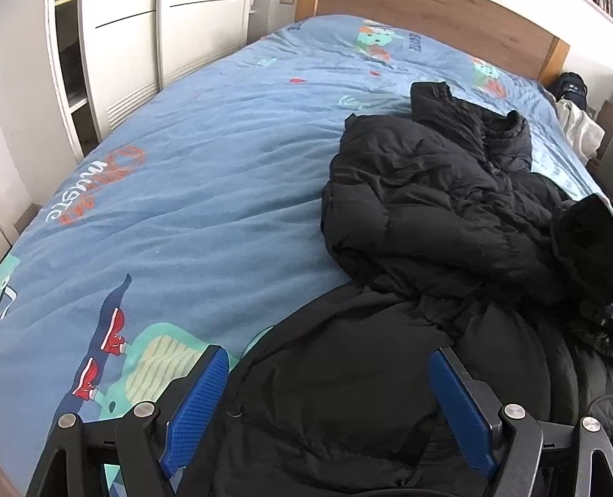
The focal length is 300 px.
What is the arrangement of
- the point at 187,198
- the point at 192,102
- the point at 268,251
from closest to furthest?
1. the point at 268,251
2. the point at 187,198
3. the point at 192,102

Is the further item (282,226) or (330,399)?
(282,226)

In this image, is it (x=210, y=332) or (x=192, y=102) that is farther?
(x=192, y=102)

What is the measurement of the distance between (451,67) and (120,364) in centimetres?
150.0

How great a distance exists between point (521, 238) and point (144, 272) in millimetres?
422

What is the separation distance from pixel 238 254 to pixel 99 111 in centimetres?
89.5

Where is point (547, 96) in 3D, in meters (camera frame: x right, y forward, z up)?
(1.302, 1.067, 0.889)

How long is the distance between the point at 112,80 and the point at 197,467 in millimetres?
1102

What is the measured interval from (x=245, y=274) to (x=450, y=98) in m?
0.575

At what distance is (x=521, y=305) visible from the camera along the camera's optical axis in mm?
256

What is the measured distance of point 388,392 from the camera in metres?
0.192

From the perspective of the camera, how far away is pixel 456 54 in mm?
1092

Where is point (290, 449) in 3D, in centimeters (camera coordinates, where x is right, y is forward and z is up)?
(-1.4, 17.5, -14.1)

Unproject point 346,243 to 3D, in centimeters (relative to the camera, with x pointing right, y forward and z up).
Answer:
(3.9, 28.9, 0.5)

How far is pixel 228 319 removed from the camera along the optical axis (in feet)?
0.891

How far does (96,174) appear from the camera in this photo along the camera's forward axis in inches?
16.20

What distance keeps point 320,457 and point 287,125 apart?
506mm

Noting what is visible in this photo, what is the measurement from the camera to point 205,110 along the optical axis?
0.550 metres

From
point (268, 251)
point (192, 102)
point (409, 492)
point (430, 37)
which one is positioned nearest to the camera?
point (409, 492)

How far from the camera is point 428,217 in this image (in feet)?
0.886

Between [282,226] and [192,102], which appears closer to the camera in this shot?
[282,226]

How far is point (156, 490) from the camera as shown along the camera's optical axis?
0.133ft

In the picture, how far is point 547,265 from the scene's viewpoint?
24.1 cm
